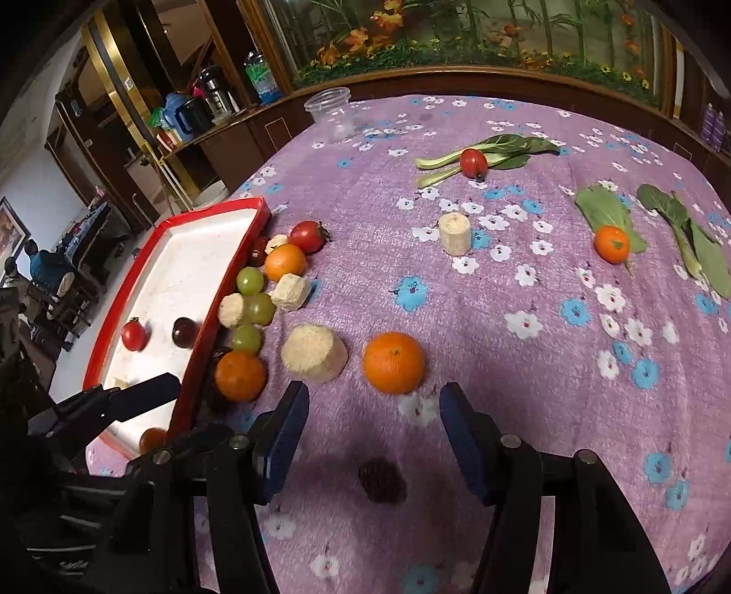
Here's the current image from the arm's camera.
Q1. how wide would u say the orange is
(in centimetres)
A1. around 3.7 cm

Q2. How far off is the small dark fruit from whoever took this picture in centimetres?
A2. around 13.8 cm

Q3. Tell me the distance from the viewpoint to the orange. (in centimetres)
A3. around 14.9 cm

Q4. From the orange at (394, 362), how far is the small dark fruit at (382, 480) in centimetres?
A4. around 6.8 cm

